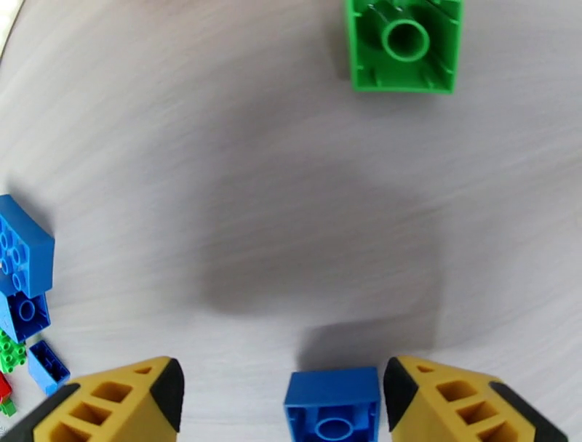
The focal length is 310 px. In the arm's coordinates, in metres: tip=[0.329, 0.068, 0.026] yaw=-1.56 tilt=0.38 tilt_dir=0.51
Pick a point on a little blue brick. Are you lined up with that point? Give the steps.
Little blue brick: at (332, 403)
Spot straight below the gripper: (303, 353)
Error right in the picture ≈ 0.012 m
Error up in the picture ≈ -0.006 m
Picture right, in the arm's axes = (cos(yaw), sin(yaw)) = (cos(-1.56), sin(-1.56)) = (0.011, -1.000)
Picture up, in the arm's axes = (-sin(yaw), cos(yaw)) = (1.000, 0.011)
Move = error right × picture right + error up × picture up = 0.012 × (0.011, -1.000) + (-0.006) × (1.000, 0.011) = (-0.006, -0.012) m
Goal = tip + move = (0.329, 0.068) + (-0.006, -0.012) = (0.323, 0.056) m
Length of the move = √((-0.006)² + (-0.012)²) = 0.013 m
Lined up (within 0.02 m)? 0.013 < 0.02, so yes
